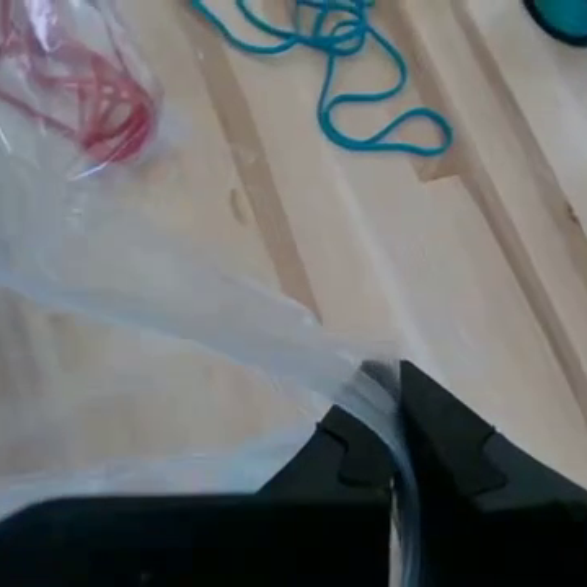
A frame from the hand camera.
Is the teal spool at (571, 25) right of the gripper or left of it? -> Right.
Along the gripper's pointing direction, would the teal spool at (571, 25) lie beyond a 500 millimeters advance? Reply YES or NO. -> NO.
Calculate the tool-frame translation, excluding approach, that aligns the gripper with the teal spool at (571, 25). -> Right 132 millimeters, up 97 millimeters.
